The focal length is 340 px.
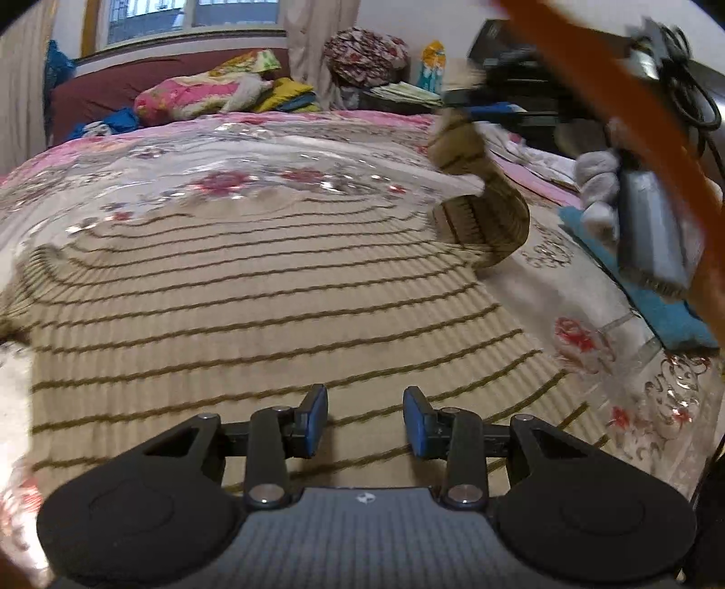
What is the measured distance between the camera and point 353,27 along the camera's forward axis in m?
1.46

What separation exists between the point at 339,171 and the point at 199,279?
0.37m

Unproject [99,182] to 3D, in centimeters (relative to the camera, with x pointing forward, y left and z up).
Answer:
(41.3, 46.1, 22.9)

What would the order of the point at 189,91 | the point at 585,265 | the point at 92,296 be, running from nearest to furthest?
the point at 92,296
the point at 585,265
the point at 189,91

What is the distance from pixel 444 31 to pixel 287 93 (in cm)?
98.5

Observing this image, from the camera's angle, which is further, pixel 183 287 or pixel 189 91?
pixel 189 91

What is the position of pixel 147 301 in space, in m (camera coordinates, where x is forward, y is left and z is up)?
(0.214, 0.163, 0.010)

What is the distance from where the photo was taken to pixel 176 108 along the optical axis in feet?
3.98

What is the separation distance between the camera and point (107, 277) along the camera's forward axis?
0.737ft

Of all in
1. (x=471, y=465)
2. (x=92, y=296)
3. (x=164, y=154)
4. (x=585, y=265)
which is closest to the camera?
(x=471, y=465)

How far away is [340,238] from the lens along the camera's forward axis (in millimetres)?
324

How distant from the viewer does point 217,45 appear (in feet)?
4.71

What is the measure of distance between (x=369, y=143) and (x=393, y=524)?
82.4 cm

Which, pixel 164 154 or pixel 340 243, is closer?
pixel 340 243

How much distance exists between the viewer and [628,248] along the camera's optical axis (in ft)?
0.45

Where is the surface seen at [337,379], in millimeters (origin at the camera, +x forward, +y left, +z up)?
(197, 17, -38)

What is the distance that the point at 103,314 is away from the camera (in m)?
0.19

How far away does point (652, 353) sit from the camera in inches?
11.28

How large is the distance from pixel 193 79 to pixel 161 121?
31.0 centimetres

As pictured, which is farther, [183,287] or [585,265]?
[585,265]

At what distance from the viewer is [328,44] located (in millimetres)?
1542

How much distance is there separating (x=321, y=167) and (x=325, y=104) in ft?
5.20

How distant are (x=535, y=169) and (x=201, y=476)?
0.89 metres
